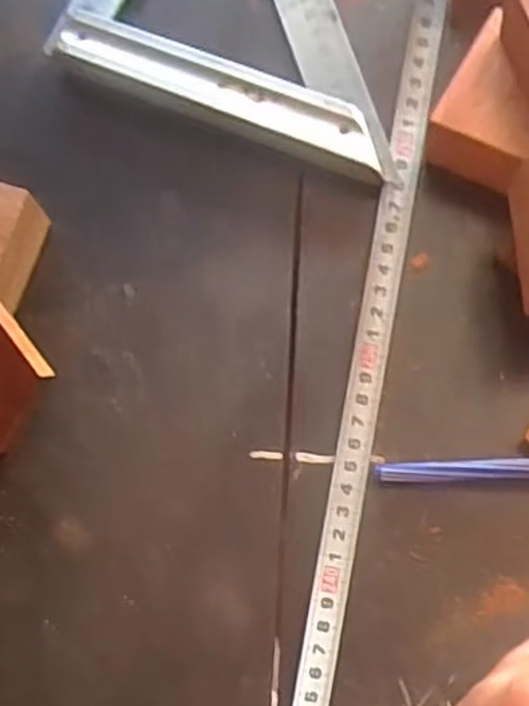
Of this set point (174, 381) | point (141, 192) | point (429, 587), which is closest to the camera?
point (429, 587)

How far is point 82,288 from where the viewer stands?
1.261 feet

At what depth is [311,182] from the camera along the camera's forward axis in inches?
15.09

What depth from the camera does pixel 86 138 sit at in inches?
16.29

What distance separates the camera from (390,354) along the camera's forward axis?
352 millimetres

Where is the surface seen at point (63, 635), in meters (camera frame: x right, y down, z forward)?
(-0.091, 0.128, 0.328)

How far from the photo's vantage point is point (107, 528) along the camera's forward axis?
1.127 feet

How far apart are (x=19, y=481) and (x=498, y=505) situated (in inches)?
8.49

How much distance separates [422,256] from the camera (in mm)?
364

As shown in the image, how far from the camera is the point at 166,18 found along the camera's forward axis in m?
0.427

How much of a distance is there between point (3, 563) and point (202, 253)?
0.174m

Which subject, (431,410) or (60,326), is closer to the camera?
(431,410)

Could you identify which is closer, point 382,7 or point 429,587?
point 429,587

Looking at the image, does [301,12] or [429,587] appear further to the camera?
[301,12]

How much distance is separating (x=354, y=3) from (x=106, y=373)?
0.694 feet

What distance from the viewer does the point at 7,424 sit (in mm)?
356

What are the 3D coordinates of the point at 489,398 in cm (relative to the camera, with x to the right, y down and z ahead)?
(9.7, 2.2, 34.2)

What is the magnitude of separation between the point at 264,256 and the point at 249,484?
107mm

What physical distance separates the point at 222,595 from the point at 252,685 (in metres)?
0.041

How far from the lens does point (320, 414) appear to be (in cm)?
34.4

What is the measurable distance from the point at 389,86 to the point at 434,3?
0.045 metres

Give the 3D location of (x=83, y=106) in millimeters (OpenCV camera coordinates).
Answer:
(-91, -116, 418)

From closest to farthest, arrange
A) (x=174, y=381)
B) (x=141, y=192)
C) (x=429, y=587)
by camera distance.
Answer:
(x=429, y=587) < (x=174, y=381) < (x=141, y=192)
